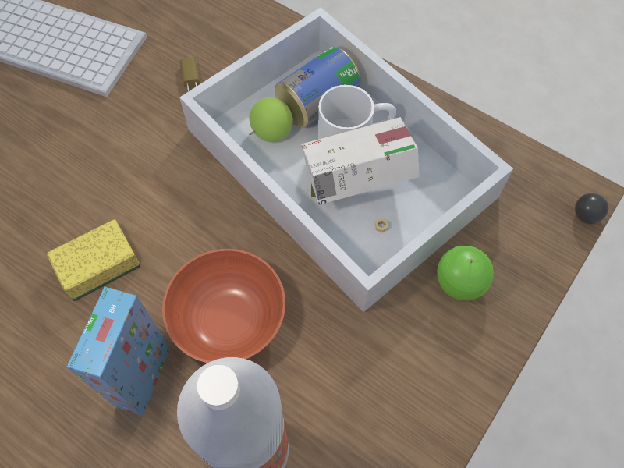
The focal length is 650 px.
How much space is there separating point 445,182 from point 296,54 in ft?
0.995

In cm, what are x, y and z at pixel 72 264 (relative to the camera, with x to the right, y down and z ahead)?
(-30.4, 3.8, 82.5)

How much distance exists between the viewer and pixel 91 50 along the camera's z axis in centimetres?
101.4

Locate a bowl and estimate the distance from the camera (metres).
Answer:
(224, 305), 0.837 metres

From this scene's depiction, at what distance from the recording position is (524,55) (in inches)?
85.05

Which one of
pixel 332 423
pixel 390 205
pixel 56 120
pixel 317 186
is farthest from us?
pixel 56 120

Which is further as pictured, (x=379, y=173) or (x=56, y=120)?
(x=56, y=120)

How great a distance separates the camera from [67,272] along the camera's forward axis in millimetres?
820

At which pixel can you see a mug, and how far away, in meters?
(348, 110), 0.950 meters

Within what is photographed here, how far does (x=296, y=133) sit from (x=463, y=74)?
1325 mm

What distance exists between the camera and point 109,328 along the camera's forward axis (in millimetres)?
640

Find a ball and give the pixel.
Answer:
[591,208]

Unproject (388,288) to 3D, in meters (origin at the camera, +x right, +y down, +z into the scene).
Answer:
(0.099, 0.071, 0.843)

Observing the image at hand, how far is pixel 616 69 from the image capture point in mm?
2136

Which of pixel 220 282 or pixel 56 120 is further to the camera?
pixel 56 120

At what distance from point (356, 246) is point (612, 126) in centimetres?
149.1

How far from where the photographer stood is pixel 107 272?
83.0 centimetres

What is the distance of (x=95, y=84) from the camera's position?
38.87 inches

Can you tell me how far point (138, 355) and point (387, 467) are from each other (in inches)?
12.25

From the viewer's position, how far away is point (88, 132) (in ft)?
3.162

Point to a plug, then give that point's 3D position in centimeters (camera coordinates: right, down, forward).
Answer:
[189,72], at (-18.6, -24.5, 99.3)
